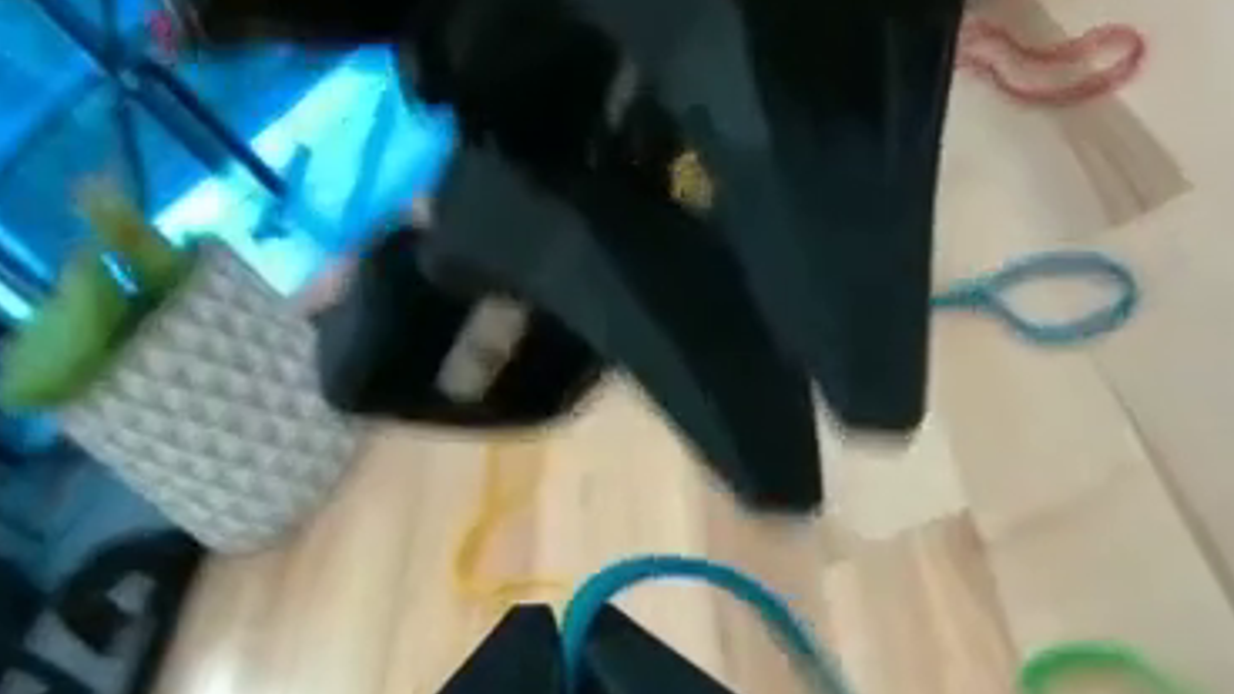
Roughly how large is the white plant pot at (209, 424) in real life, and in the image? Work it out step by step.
Physical size ≈ 12.7 cm
Edge pixels: (136, 332), (331, 491)
Apparent size = √((331 − 136)² + (491 − 332)²) = 252 px
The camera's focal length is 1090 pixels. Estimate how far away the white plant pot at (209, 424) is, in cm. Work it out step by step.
Distance = focal length × physical size / apparent size = 1090 × 12.7 / 252 = 54.9 cm
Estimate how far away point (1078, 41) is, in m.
0.396
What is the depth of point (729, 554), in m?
0.345
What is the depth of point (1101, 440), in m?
0.279
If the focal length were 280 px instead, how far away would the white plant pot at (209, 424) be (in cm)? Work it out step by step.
Distance = focal length × physical size / apparent size = 280 × 12.7 / 252 = 14.1 cm
